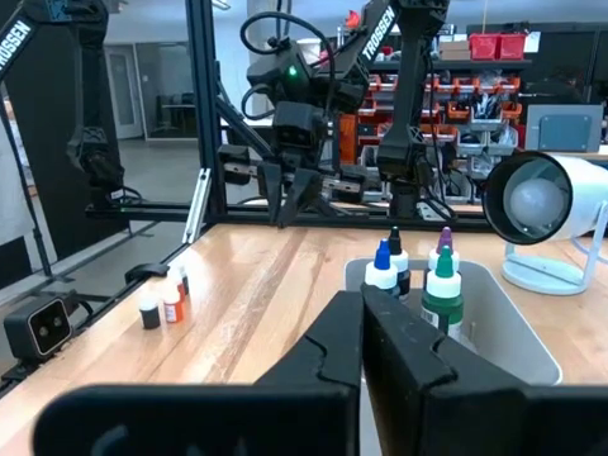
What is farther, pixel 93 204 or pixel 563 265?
pixel 93 204

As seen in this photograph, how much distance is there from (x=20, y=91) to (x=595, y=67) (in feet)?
14.56

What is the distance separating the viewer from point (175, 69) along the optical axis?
14.887 ft

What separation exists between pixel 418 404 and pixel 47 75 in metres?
3.03

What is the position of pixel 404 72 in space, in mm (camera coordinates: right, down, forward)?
(168, -258, 679)

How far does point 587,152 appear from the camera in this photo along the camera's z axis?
202.5 centimetres

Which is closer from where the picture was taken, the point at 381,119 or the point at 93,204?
the point at 93,204

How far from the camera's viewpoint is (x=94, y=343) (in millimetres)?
431

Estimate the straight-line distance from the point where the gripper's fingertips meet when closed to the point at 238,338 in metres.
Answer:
0.35

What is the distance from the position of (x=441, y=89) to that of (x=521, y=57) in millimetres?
417

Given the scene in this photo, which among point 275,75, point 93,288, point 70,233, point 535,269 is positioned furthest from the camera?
point 70,233

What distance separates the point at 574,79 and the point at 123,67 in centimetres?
455.3

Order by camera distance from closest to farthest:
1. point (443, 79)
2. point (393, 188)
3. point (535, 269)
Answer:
1. point (535, 269)
2. point (393, 188)
3. point (443, 79)

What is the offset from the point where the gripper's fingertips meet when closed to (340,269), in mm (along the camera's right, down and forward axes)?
(38, 41, 487)

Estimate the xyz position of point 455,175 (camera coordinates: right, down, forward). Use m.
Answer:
(0.846, -0.293, 2.265)

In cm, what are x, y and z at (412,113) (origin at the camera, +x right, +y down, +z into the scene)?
(18.3, -19.4, 68.9)

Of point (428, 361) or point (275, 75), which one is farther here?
point (275, 75)

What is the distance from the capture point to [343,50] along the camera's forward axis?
0.60 metres

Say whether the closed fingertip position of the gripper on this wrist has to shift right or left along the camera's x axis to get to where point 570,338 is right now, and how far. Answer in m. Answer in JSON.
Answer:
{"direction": "right", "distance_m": 0.262}

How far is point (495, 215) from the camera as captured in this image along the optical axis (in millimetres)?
517

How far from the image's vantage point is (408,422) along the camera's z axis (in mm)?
65

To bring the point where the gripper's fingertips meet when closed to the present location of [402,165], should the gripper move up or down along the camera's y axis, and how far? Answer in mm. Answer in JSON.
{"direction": "up", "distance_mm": 126}

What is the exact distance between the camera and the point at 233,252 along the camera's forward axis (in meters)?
0.66

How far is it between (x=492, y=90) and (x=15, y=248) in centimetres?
269.9

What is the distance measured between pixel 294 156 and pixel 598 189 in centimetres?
35.6

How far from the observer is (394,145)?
0.69 meters

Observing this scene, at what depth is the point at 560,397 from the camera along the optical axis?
0.03m
